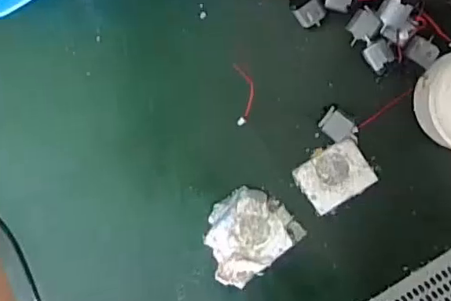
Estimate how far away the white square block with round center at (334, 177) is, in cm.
34.7
